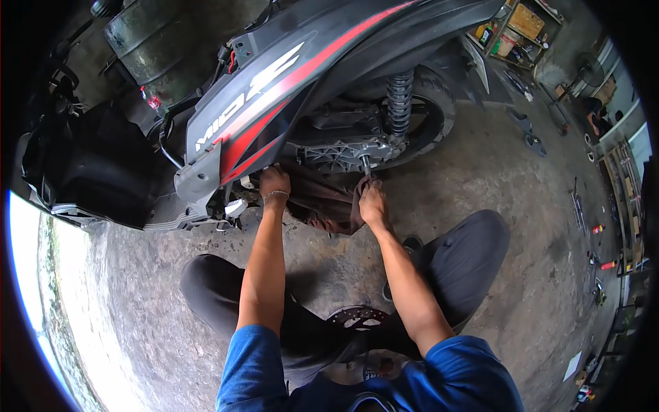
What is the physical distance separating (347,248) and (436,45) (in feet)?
2.292

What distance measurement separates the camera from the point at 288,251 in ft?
2.547

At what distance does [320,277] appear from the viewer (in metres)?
0.753

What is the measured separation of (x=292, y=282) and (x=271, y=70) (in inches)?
27.90

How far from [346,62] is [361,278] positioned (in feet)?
2.310

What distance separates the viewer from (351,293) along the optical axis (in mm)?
737

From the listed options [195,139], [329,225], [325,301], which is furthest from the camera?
[325,301]

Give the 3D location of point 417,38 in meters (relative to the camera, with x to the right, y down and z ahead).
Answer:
(0.101, -0.211, 0.182)

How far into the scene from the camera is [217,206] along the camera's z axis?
0.525 m

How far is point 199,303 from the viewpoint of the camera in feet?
0.904

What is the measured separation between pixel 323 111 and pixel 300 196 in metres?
0.262

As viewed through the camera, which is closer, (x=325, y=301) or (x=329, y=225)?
(x=329, y=225)

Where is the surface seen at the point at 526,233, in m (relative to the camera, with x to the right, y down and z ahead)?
(1.014, 0.128, 0.768)

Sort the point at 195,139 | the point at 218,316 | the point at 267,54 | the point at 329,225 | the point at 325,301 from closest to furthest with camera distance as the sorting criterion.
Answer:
the point at 267,54
the point at 195,139
the point at 218,316
the point at 329,225
the point at 325,301

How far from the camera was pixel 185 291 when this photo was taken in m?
0.278

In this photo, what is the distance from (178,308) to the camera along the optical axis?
67.8cm

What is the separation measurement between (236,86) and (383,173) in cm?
72.4

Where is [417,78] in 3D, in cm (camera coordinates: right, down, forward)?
(18.5, -29.4, 38.2)

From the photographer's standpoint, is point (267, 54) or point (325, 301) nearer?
point (267, 54)

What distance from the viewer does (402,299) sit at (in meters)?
0.372

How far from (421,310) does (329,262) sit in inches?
18.64

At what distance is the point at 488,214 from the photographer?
1.142 ft

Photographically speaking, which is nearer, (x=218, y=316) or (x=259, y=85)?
(x=259, y=85)
